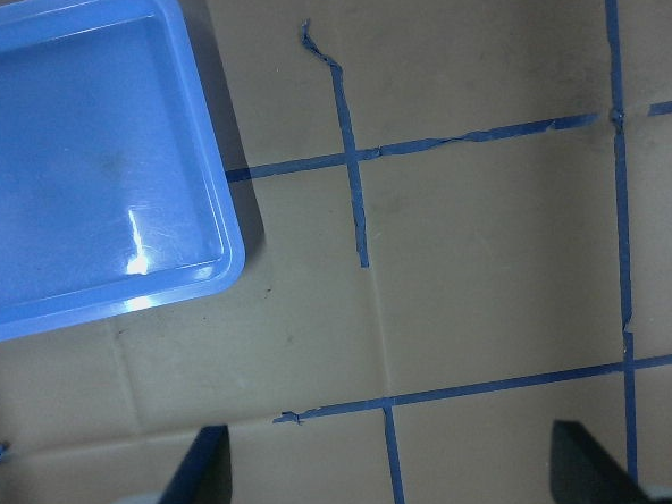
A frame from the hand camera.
1. Which is the more distant of the point at column 594, row 483 and the point at column 232, row 243?
the point at column 232, row 243
2. Guess how far the point at column 497, row 441 is from the lens. A rough figure will do.
53 cm
3. In the actual world, the point at column 618, row 406 is how far from the point at column 61, row 231? A rough figure will do.
56 cm
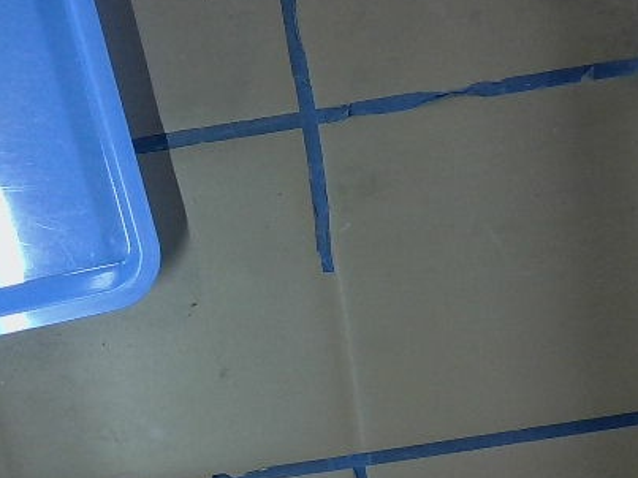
4. Guess how far the point at column 73, row 166 is from the lens. A rough figure will do.
47 cm
5. In the actual world, the point at column 73, row 166 is how far from the point at column 494, row 393? A rough figure will do.
32 cm
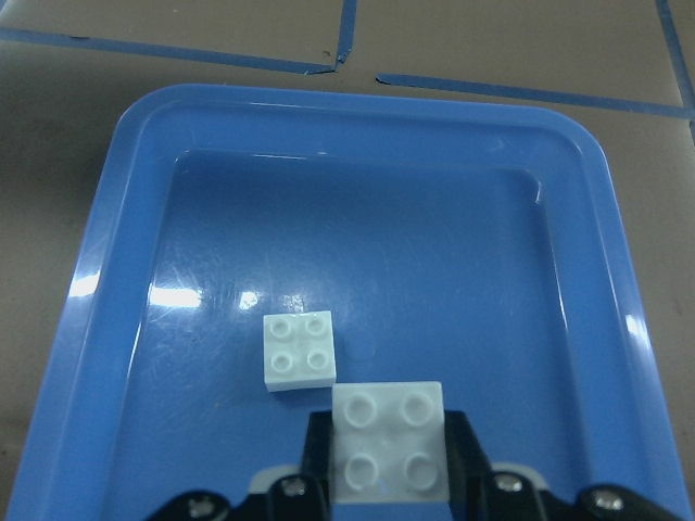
6. Guess how far the point at column 74, row 72 is from the lens. A rough figure will do.
32 cm
7. In the actual world, the point at column 74, row 72 is how far from the point at column 75, row 317? A rough figure will do.
19 cm
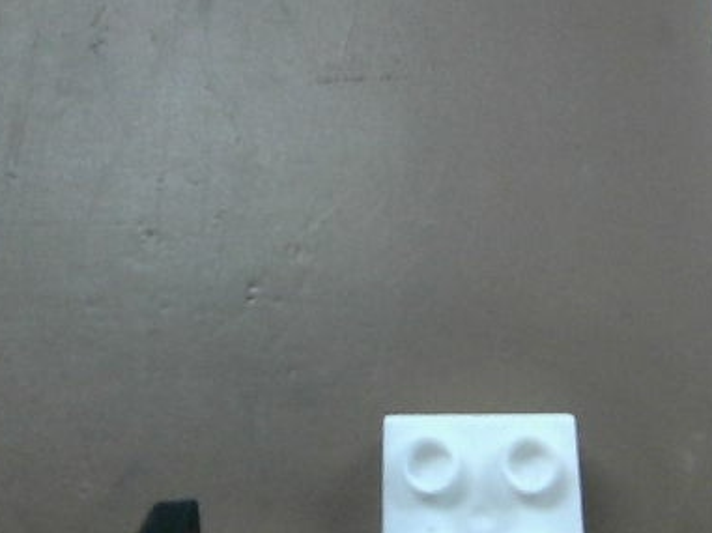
8. Guess how far the point at column 458, row 38 is from the lens. A rough figure will do.
19 cm
9. In the actual world, the point at column 120, row 259 is how far from the point at column 623, row 328? A rough figure will do.
10 cm
